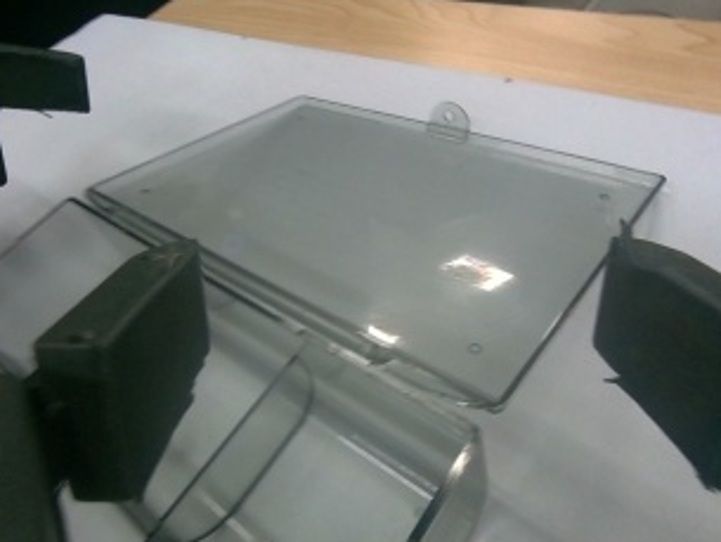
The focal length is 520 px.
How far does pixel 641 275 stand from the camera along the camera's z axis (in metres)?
0.078

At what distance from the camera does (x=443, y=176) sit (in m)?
0.218

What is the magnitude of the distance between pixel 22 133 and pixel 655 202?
0.388 meters

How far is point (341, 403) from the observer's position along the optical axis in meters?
0.165

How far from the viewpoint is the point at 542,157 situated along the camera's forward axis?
0.210 meters

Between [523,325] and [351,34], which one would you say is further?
[351,34]

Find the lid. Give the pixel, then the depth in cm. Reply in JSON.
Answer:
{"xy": [374, 226], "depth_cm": 21.1}

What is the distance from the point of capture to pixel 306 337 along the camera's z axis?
13.2cm

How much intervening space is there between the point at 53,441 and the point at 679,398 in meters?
0.085

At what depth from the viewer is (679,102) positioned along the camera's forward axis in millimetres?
239

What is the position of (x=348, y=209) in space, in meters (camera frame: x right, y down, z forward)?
(-0.005, -0.026, 0.221)

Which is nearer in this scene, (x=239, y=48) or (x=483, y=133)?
(x=483, y=133)

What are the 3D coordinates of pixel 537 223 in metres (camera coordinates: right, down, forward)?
(0.066, -0.018, 0.189)

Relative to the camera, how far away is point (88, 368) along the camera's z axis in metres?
0.064

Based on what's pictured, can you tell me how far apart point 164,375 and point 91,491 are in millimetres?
18

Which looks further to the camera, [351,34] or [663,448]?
[351,34]

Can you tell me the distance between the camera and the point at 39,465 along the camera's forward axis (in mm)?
53
